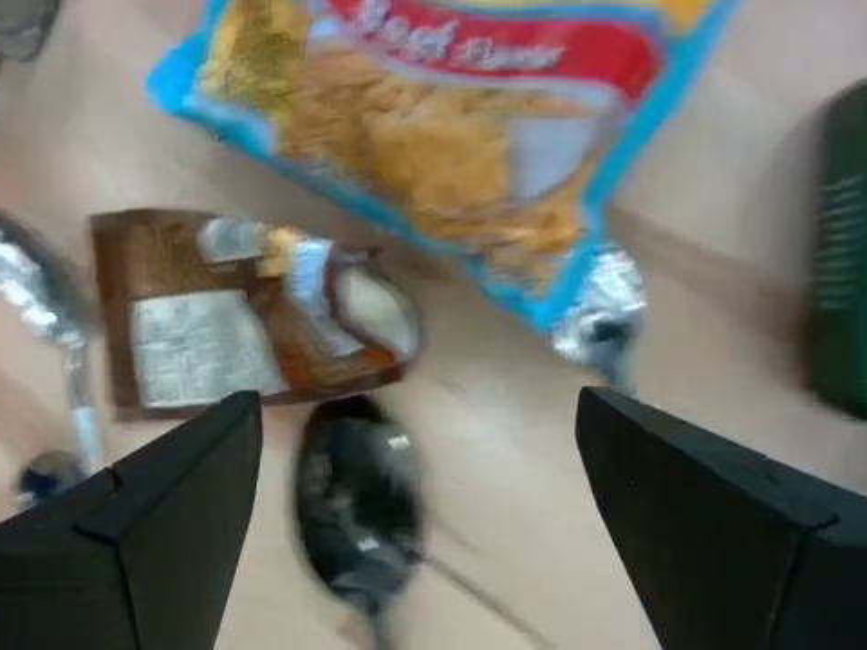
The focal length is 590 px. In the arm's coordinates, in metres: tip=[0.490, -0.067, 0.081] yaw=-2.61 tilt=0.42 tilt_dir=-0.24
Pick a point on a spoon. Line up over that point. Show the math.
Spoon: at (37, 282)
Going straight down, the gripper lands at: (489, 362)
Offset right in the image ≈ -0.158 m
Offset up in the image ≈ 0.026 m
Image right, in the arm's axes = (cos(yaw), sin(yaw)) = (cos(-2.61), sin(-2.61)) = (-0.862, -0.507)
Image up, in the arm's axes = (-sin(yaw), cos(yaw)) = (0.507, -0.862)
Move = offset right · image right + offset up · image up = -0.158 · (-0.862, -0.507) + 0.026 · (0.507, -0.862) = (0.149, 0.058) m
Target = tip + move = (0.490, -0.067) + (0.149, 0.058) = (0.639, -0.009) m
Distance to move = √(0.149² + 0.058²) = 0.160 m
Lined up to begin with (within 0.02 m)? 0.160 ≥ 0.02, so no
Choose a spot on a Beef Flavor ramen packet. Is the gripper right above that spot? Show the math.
Beef Flavor ramen packet: at (465, 116)
Going straight down, the gripper lands at: (489, 362)
Offset right in the image ≈ -0.002 m
Offset up in the image ≈ 0.067 m
Image right, in the arm's axes = (cos(yaw), sin(yaw)) = (cos(-2.61), sin(-2.61)) = (-0.862, -0.507)
Image up, in the arm's axes = (-sin(yaw), cos(yaw)) = (0.507, -0.862)
Move = offset right · image right + offset up · image up = -0.002 · (-0.862, -0.507) + 0.067 · (0.507, -0.862) = (0.036, -0.057) m
Target = tip + move = (0.490, -0.067) + (0.036, -0.057) = (0.526, -0.124) m
Distance to move = √(0.036² + (-0.057)²) = 0.067 m
Lined up (within 0.02 m)? 0.067 ≥ 0.02, so no
